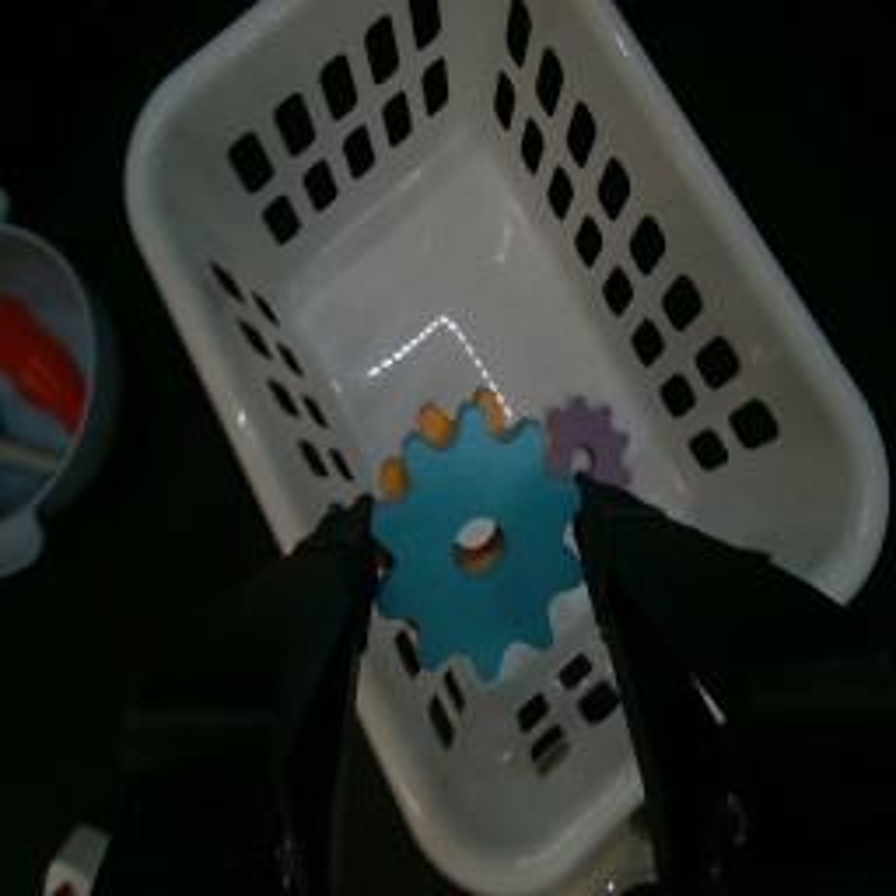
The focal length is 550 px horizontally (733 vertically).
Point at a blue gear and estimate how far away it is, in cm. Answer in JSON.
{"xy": [477, 614], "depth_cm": 12.7}
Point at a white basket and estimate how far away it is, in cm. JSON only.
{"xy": [351, 215], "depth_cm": 32.4}
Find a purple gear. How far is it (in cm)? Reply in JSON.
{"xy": [575, 432], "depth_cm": 30.4}
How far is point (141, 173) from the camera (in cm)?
21.6
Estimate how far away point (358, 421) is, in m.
0.32
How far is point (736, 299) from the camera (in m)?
0.22
